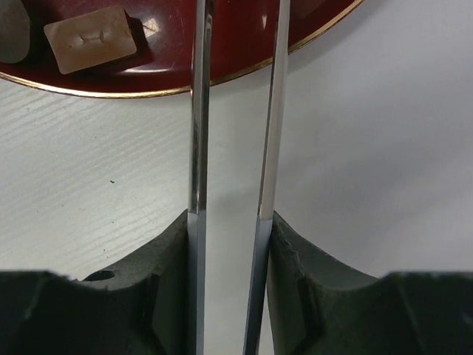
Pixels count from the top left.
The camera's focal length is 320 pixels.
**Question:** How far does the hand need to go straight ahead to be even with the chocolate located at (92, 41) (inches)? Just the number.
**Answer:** 2.1

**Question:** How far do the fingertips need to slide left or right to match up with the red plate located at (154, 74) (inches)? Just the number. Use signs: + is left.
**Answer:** 1.4

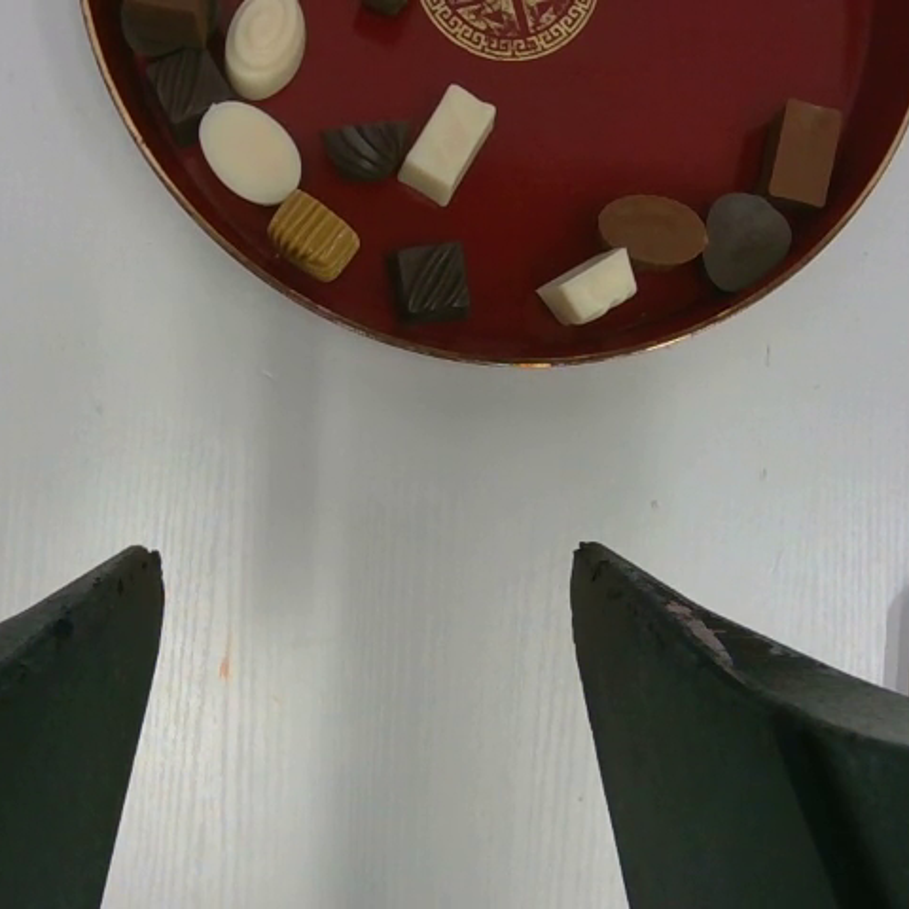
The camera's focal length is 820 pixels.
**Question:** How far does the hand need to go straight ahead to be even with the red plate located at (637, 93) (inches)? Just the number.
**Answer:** 8.4

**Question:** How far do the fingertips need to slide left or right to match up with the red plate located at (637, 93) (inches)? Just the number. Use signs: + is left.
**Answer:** -4.0

